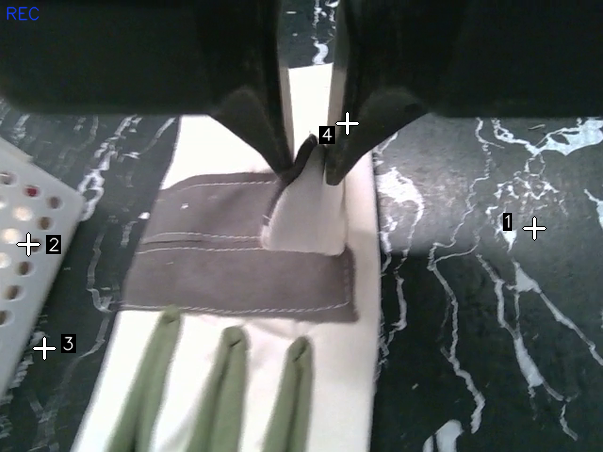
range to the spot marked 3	21.9cm
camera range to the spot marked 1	15.3cm
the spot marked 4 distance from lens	8.6cm
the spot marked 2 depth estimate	22.2cm
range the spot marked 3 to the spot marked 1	27.1cm
